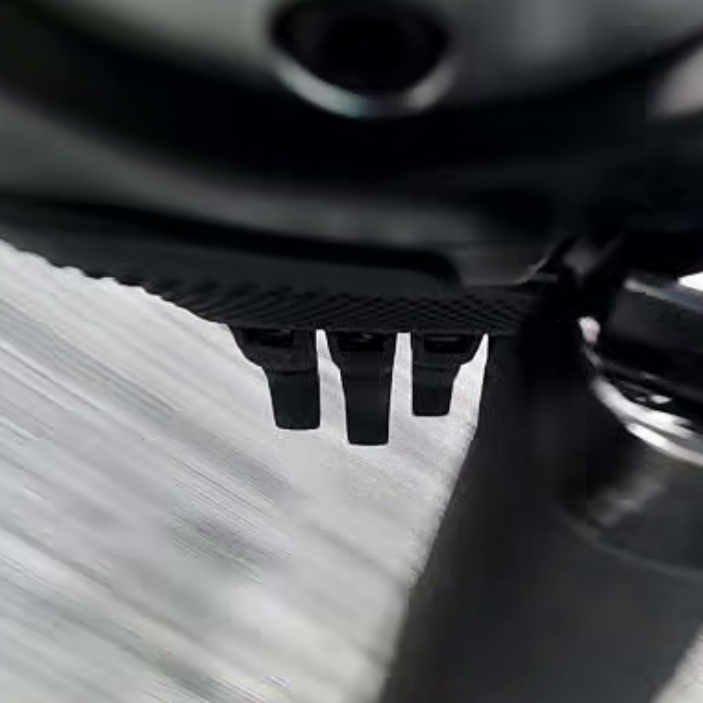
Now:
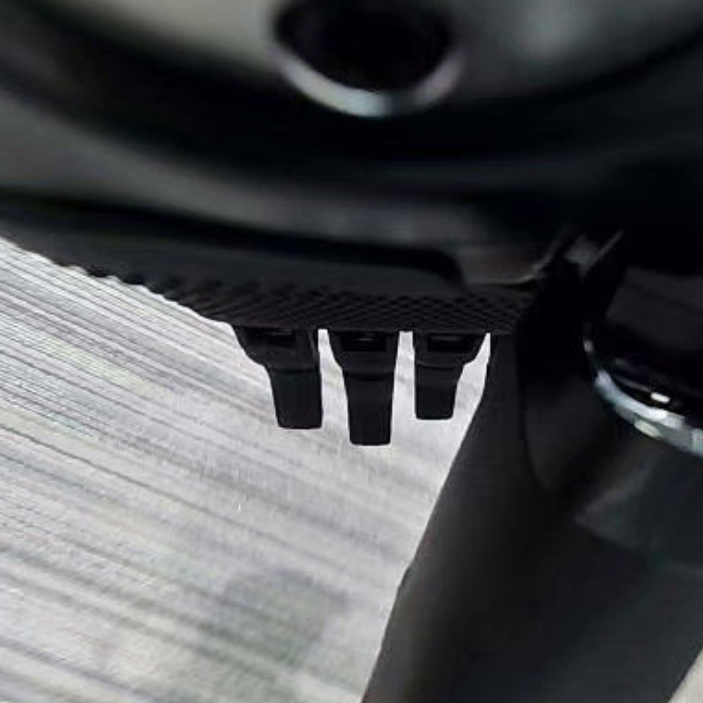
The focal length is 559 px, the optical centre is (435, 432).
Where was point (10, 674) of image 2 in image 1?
out of view
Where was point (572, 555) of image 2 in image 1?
on the gripper
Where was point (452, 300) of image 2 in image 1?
on the gripper
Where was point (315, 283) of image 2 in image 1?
on the gripper
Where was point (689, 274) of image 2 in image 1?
on the gripper
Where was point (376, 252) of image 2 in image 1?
on the gripper
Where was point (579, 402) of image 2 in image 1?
on the gripper
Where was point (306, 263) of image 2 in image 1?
on the gripper
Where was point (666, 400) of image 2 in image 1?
on the gripper
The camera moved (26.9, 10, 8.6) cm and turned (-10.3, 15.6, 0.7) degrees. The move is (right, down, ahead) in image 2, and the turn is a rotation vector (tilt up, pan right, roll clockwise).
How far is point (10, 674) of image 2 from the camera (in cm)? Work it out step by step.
In image 1: out of view, so can't triangulate
Depth ≈ 47.8 cm
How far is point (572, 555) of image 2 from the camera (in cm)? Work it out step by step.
In image 1: it moves with the camera, so can't triangulate
Depth ≈ 8.1 cm
